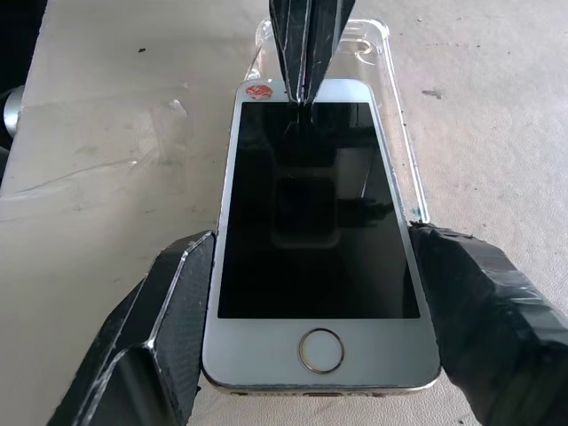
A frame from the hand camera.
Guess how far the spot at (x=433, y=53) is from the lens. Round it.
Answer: ~0.17 meters
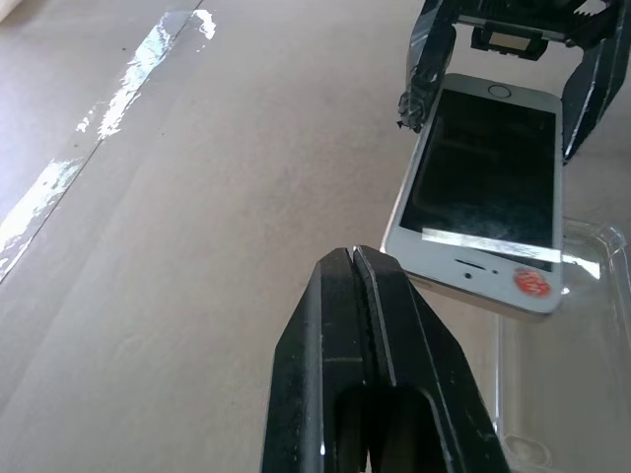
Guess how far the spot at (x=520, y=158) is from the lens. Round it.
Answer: ~0.15 meters
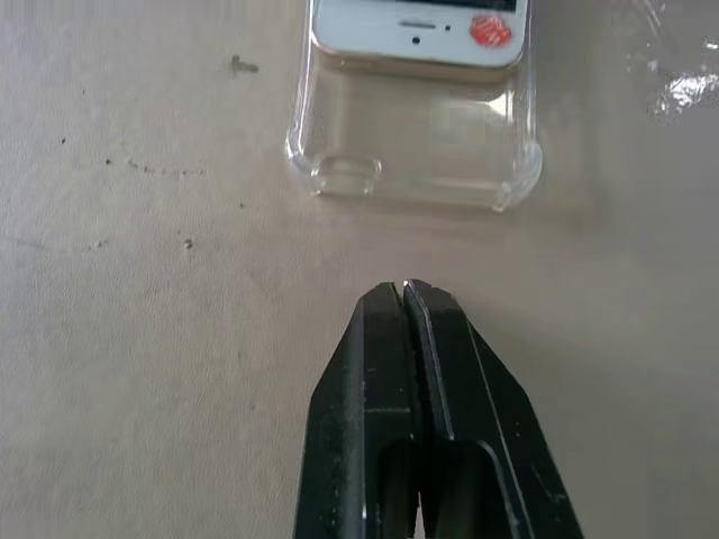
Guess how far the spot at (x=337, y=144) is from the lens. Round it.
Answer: ~0.11 meters
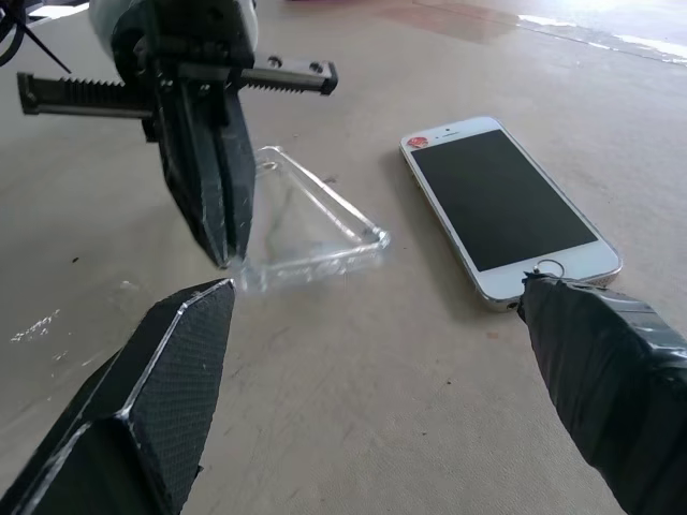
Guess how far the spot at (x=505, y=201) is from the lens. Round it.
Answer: ~0.19 meters
